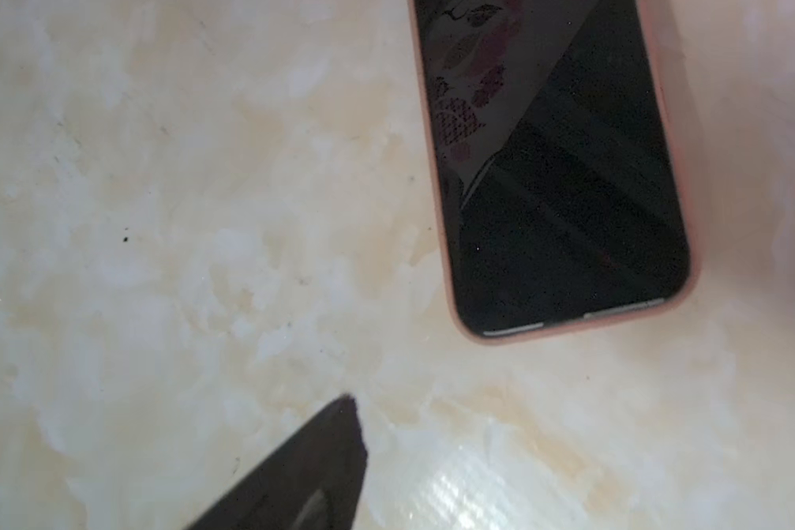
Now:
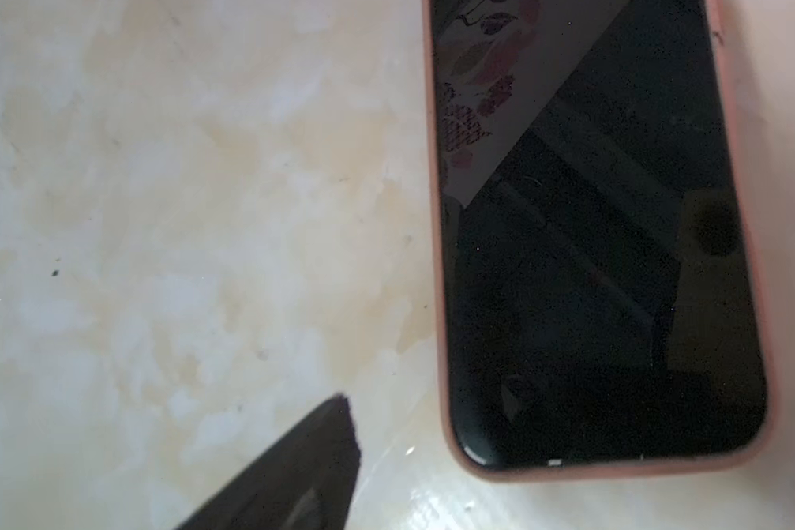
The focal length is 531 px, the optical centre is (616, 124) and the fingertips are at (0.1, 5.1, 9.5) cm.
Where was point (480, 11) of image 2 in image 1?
[465, 5]
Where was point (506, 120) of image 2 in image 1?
[500, 110]
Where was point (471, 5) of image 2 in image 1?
[456, 0]
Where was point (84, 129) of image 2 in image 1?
[135, 122]
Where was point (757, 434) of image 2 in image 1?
[685, 284]
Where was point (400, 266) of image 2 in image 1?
[407, 200]
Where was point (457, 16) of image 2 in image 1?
[444, 12]
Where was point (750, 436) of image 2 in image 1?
[680, 286]
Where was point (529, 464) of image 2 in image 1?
[519, 328]
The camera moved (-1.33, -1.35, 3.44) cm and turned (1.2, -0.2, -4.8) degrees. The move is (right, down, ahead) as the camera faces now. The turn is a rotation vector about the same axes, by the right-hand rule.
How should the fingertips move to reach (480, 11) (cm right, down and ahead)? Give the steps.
Same point in image 1: (465, 5)
Lens distortion: small, but non-square pixels can throw off triangulation
Depth ≈ 13.8 cm
Right of the camera ≈ -3.5 cm
Down from the camera ≈ -2.7 cm
Offset = (right, down, depth) − fingertips = (-3.5, -2.7, 13.8) − (0.1, 5.1, 9.5) = (-3.6, -7.8, 4.3) cm
Between the fingers? no
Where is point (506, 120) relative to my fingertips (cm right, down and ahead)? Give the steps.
Same point in image 1: (500, 110)
Lens distortion: small, but non-square pixels can throw off triangulation
Depth ≈ 13.1 cm
Right of the camera = (x − centre x) × depth / focal length = (506 − 616) × 13.1 / 531 = -2.7 cm
Down from the camera = (y − centre y) × depth / focal length = (120 − 124) × 13.1 / 531 = -0.1 cm
Offset = (right, down, depth) − fingertips = (-2.7, -0.1, 13.1) − (0.1, 5.1, 9.5) = (-2.8, -5.2, 3.6) cm
Between the fingers? no
